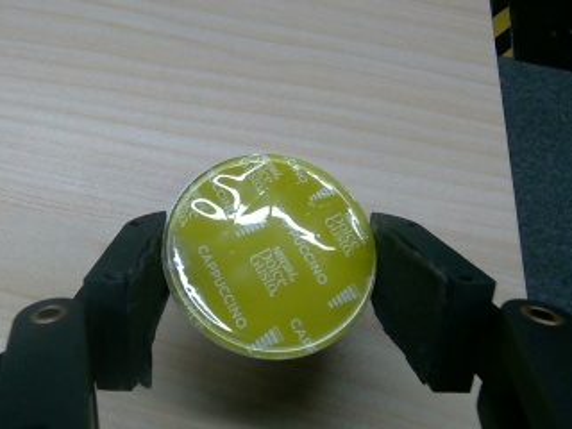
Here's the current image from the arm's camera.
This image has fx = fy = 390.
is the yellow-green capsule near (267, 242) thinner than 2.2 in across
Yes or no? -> Yes.
